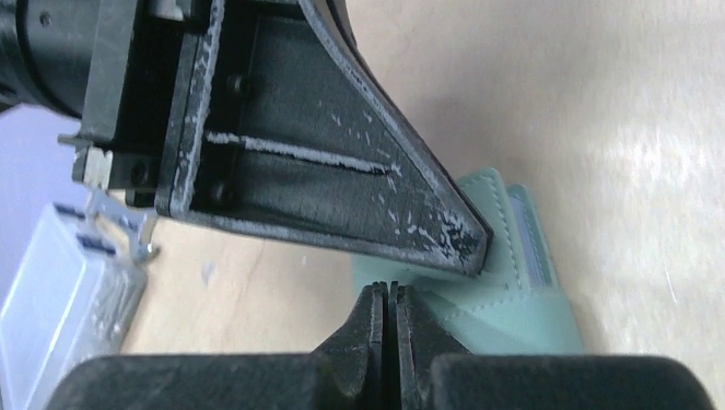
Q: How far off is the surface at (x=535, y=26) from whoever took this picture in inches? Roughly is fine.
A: approximately 7 in
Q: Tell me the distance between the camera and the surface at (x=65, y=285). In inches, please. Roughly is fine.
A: approximately 15 in
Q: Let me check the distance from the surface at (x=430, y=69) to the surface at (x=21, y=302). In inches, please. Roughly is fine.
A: approximately 17 in
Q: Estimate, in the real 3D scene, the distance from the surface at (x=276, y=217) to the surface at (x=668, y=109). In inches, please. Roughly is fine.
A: approximately 5 in
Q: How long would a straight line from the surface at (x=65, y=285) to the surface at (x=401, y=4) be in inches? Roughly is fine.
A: approximately 13 in
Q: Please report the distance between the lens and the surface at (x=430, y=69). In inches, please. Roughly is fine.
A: approximately 9 in
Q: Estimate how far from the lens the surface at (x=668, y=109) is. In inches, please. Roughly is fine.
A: approximately 5 in
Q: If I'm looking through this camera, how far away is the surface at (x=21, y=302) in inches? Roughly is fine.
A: approximately 17 in
